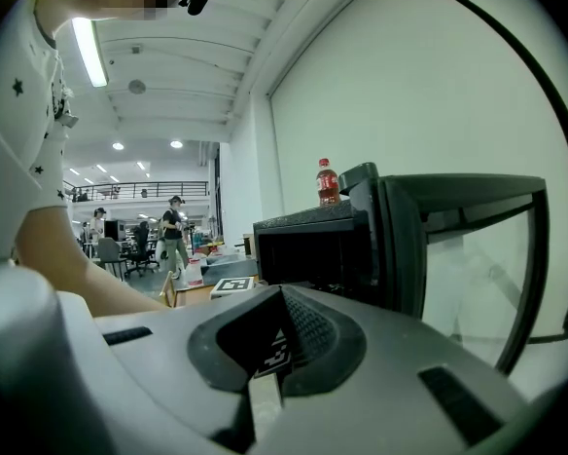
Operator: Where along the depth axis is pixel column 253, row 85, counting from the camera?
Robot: 127 centimetres
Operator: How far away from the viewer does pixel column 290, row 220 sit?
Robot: 25 centimetres
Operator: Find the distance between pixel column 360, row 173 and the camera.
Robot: 9 centimetres
